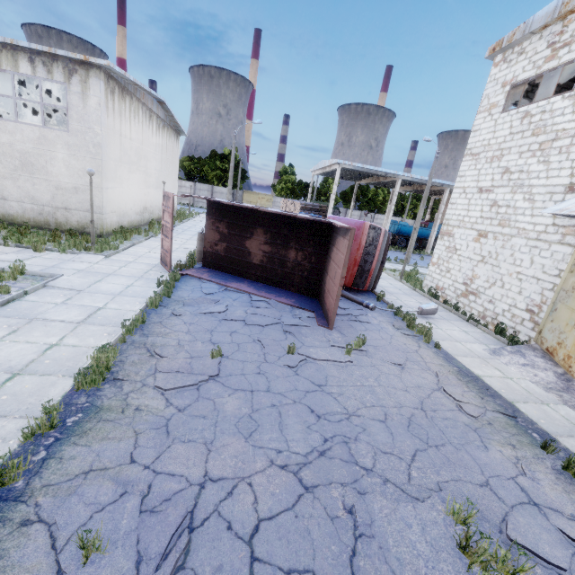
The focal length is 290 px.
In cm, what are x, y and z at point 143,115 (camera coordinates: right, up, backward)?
(-944, 1127, -1883)

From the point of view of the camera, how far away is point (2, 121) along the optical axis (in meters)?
13.3

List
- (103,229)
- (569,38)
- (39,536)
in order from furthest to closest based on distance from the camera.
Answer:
(103,229)
(569,38)
(39,536)

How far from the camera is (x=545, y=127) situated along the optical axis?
33.2 feet

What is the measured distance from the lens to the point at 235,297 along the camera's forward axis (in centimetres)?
1018

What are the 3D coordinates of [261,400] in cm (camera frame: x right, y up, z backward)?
(-47, -209, -532)

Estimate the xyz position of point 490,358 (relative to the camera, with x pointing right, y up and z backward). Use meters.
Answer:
(6.24, -2.16, -8.82)

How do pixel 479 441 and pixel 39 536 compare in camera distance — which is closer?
pixel 39 536

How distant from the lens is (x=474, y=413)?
5918mm

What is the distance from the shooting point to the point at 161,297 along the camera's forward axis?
8594 mm

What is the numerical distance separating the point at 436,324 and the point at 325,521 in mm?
9194

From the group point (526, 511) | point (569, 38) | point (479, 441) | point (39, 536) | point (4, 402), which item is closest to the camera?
point (39, 536)

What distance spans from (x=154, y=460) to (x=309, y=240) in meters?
8.43

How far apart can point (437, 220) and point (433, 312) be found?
26536mm

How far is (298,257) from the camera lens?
36.3 feet

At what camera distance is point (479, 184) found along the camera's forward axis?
502 inches

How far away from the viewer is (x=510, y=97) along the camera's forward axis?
11945mm

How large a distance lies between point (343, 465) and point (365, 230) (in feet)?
30.8

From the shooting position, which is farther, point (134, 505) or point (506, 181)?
point (506, 181)

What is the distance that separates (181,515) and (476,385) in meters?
6.96

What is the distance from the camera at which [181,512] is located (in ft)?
10.6

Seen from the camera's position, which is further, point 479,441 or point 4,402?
point 479,441

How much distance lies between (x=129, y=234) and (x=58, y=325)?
11.6 m
